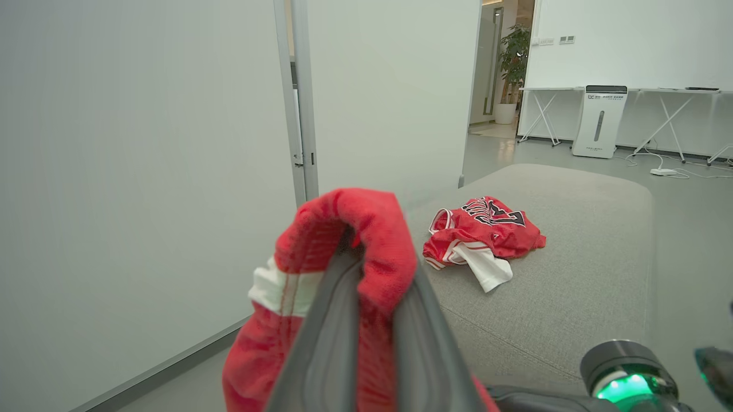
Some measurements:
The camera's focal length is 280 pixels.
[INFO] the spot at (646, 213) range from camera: 714 mm
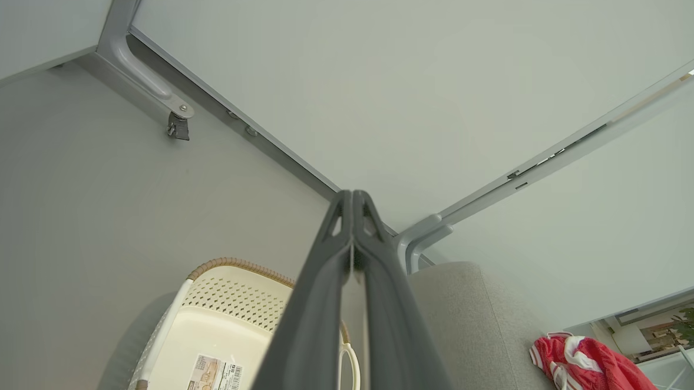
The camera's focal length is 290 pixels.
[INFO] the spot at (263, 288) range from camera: 491 mm
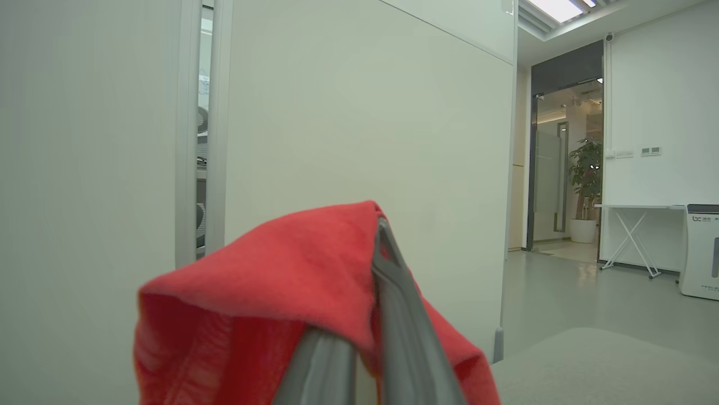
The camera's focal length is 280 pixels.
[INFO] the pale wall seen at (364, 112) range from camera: 717 mm
